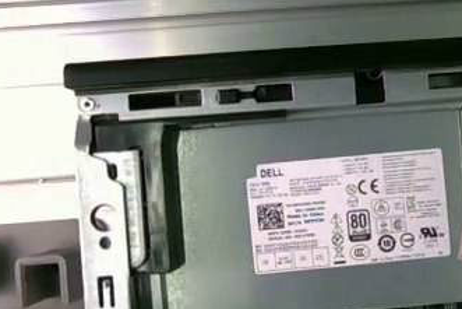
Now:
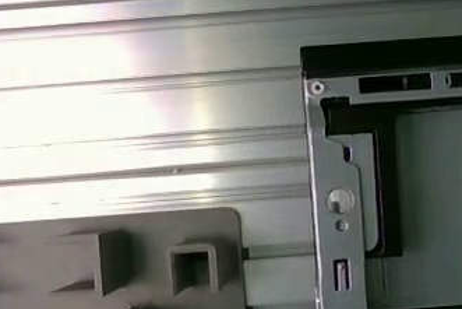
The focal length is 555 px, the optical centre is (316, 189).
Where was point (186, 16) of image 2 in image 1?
[50, 25]
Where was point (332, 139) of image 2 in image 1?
[97, 156]
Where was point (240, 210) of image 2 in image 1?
hidden
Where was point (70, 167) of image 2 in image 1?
out of view
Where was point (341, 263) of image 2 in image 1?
[106, 280]
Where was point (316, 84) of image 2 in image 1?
[85, 101]
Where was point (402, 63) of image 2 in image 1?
[172, 80]
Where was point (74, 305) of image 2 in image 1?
out of view
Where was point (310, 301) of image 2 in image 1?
out of view
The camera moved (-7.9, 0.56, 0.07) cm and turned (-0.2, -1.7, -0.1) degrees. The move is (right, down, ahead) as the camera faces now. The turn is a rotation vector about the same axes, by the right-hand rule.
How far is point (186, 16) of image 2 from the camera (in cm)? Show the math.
Same point in image 1: (50, 25)
Lens distortion: small
With the camera's turn undone = (50, 25) rotated by (0.2, 1.7, 0.1) degrees = (70, 25)
Parallax in x = 70 - 186 = -116 px
Pixels from centre = 70 - 316 = -246 px
Depth = (focal length * move right - pixels from centre * move ahead) / parallax = (555 * (-7.9) - (-246) * 0.07) / (-116) = (-4384.5 - (-17.22)) / (-116) = -4367.28 / (-116) = 37.6 cm
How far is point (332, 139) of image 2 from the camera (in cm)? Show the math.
Same point in image 1: (97, 156)
Lens distortion: small
With the camera's turn undone = (97, 156) rotated by (0.2, 1.7, 0.1) degrees = (116, 154)
Parallax in x = 116 - 332 = -216 px
Pixels from centre = 116 - 316 = -200 px
Depth = (focal length * move right - pixels from centre * move ahead) / parallax = (555 * (-7.9) - (-200) * 0.07) / (-216) = (-4384.5 - (-14)) / (-216) = -4370.5 / (-216) = 20.2 cm
